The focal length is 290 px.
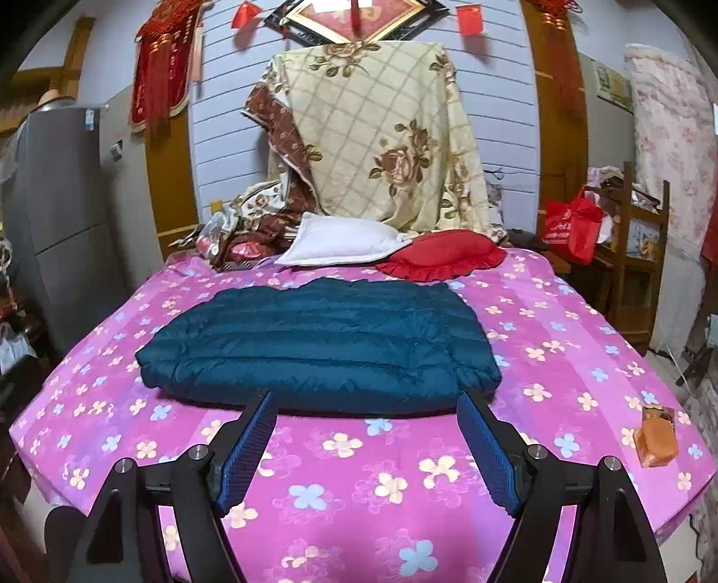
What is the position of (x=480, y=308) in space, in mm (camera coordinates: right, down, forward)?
(273, 34, 602)

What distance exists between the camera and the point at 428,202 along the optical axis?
1.15m

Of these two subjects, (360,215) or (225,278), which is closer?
(225,278)

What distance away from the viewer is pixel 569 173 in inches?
43.48

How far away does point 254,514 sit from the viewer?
0.22 meters

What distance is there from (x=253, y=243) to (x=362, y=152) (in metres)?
0.58

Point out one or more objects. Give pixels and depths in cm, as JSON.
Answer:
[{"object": "red cushion", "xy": [444, 259], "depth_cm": 79.2}, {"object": "hanging floral quilt", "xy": [383, 144], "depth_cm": 106.9}, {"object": "white pillow", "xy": [337, 245], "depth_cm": 91.2}, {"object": "red bag", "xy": [573, 222], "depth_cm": 97.8}]

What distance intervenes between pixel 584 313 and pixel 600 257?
2.106 ft

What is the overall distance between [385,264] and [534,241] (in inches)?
35.44

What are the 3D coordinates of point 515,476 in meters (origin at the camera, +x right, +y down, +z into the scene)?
(0.043, 0.050, 0.057)

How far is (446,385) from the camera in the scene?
32.8cm

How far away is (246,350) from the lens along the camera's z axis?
0.37 m

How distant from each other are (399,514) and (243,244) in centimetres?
107.5

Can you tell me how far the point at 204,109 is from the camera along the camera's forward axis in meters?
1.13

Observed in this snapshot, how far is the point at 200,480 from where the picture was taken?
0.05 metres

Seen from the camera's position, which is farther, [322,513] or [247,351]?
[247,351]

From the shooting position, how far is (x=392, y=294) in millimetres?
501

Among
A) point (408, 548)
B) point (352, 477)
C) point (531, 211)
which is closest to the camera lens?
point (408, 548)
